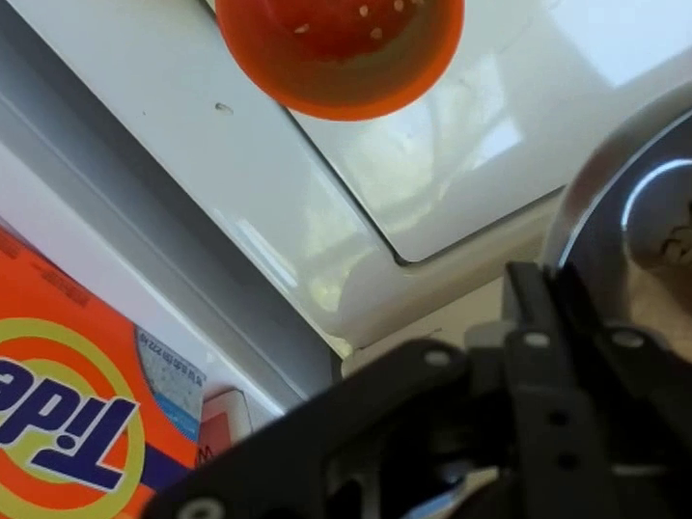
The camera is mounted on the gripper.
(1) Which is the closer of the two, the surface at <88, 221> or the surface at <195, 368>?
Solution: surface at <88, 221>
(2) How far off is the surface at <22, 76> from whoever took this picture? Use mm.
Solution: 480
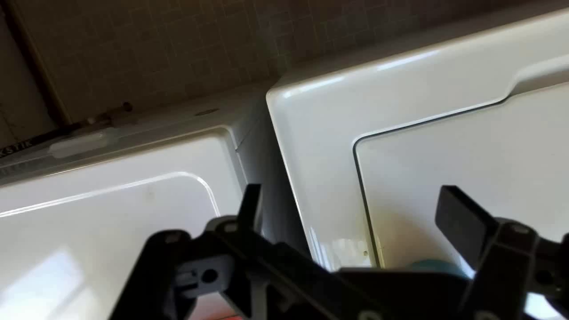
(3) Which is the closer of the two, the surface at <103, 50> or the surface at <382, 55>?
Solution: surface at <382, 55>
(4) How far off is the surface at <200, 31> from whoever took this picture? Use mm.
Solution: 1227
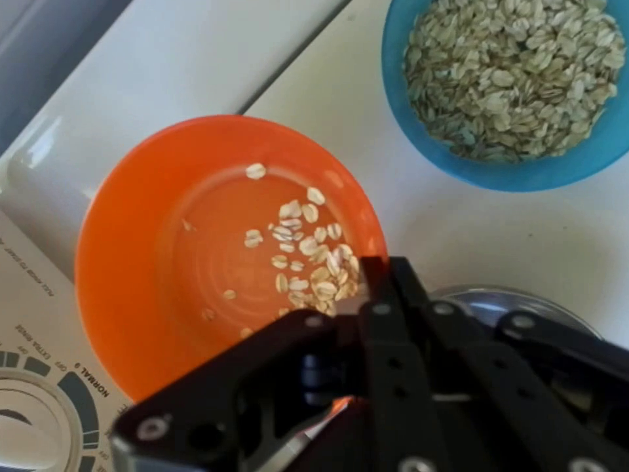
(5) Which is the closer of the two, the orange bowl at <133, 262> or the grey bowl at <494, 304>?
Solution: orange bowl
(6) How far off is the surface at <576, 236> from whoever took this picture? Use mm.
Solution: 257
